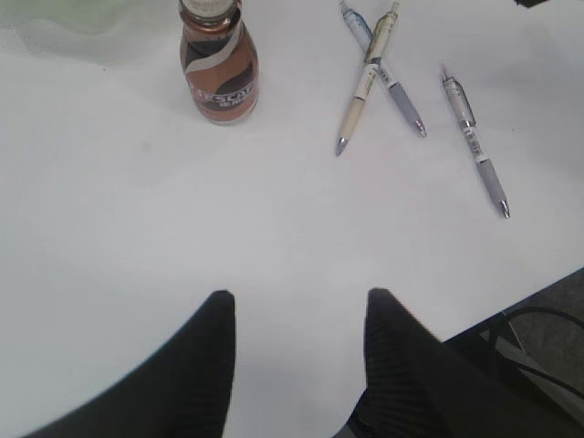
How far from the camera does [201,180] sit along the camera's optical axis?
397mm

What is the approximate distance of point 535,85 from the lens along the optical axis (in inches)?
17.05

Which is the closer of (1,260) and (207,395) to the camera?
(207,395)

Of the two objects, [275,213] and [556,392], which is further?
[556,392]

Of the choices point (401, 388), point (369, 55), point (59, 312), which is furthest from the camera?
point (369, 55)

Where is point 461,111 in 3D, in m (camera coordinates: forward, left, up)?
(0.416, -0.155, 0.085)

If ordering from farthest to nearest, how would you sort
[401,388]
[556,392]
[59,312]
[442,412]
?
[556,392], [59,312], [401,388], [442,412]

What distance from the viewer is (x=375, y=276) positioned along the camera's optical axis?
0.394 meters

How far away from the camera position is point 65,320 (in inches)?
14.58

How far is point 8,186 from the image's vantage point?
0.385 metres

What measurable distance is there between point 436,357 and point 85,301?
0.355m

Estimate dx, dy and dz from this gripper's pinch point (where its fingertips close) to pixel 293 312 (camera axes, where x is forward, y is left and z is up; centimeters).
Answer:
(26.3, 0.2, -6.1)

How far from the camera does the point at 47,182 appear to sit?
38.8cm

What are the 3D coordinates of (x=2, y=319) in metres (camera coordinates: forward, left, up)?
(0.367, 0.236, -0.094)

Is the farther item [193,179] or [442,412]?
[193,179]

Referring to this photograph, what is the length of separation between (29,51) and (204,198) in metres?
0.206

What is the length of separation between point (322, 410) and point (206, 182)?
0.708 feet

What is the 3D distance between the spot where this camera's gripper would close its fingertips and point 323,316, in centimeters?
27.3

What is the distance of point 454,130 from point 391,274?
0.483ft

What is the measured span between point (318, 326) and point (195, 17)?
0.256 m

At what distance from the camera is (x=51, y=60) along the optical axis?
0.406 metres

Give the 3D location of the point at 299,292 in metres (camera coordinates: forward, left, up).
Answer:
(0.387, -0.006, -0.076)

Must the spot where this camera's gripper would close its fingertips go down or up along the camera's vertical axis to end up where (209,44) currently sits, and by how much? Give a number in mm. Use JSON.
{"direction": "up", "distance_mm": 134}

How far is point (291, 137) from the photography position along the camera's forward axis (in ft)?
1.343

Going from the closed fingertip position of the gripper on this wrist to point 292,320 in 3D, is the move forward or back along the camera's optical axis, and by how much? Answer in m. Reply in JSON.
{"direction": "forward", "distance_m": 0.262}

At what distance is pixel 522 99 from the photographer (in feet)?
1.410

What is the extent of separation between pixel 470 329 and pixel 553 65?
266 millimetres
